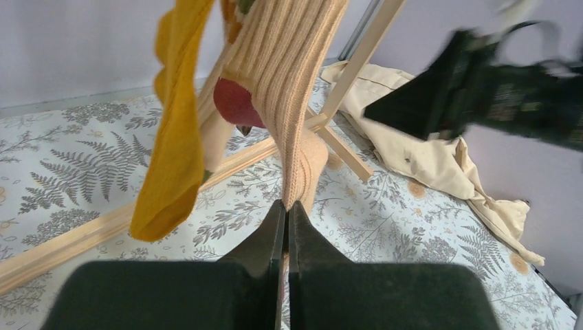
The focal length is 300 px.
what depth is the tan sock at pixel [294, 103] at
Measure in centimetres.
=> 13
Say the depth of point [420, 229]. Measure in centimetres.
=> 52
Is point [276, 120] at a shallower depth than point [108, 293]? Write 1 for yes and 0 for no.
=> 0
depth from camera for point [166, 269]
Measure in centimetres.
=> 3
